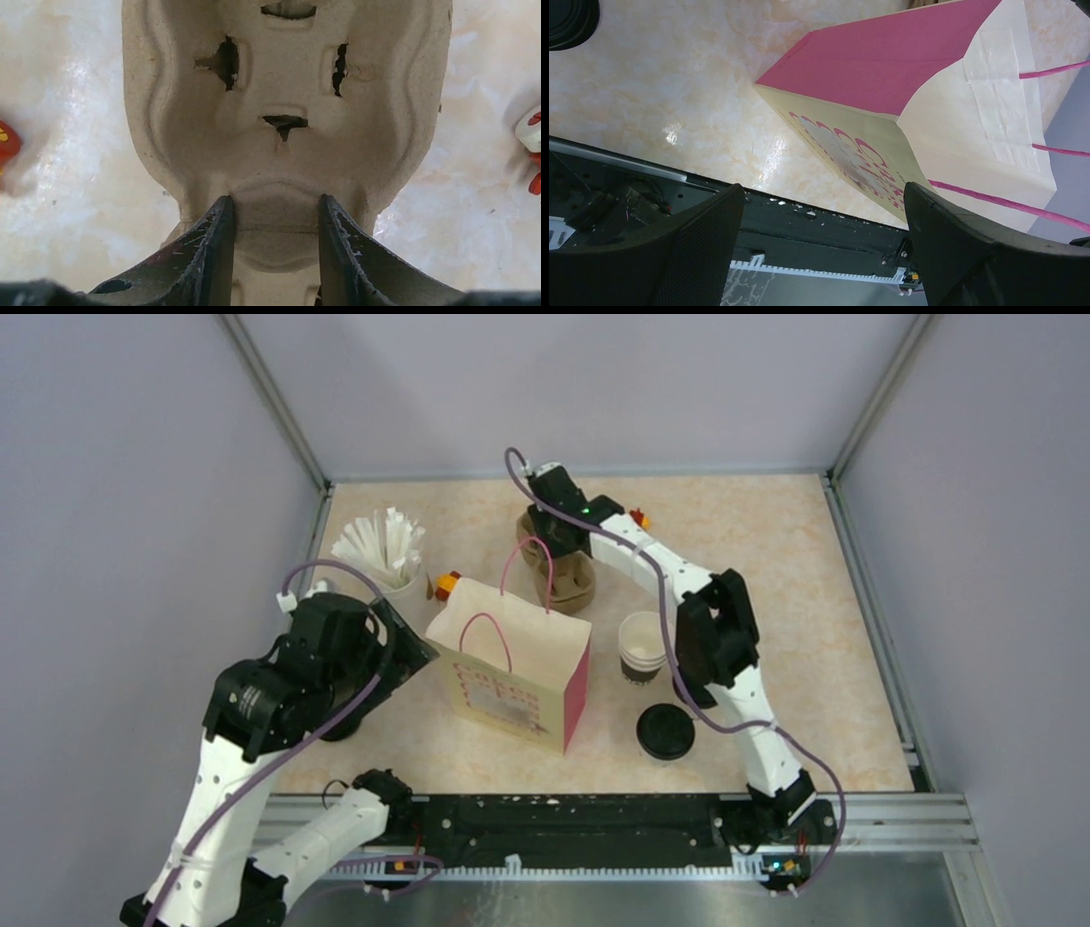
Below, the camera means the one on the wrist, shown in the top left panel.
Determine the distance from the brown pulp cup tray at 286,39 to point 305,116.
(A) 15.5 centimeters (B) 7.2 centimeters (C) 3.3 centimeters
C
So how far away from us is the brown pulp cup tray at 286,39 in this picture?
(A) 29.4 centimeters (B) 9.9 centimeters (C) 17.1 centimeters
C
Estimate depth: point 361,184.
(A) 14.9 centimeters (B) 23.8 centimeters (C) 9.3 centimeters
A
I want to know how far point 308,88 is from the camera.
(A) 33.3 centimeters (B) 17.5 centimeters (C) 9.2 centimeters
B
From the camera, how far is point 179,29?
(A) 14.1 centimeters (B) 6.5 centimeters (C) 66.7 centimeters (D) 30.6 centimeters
A
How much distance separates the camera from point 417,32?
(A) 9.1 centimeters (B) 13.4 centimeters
B
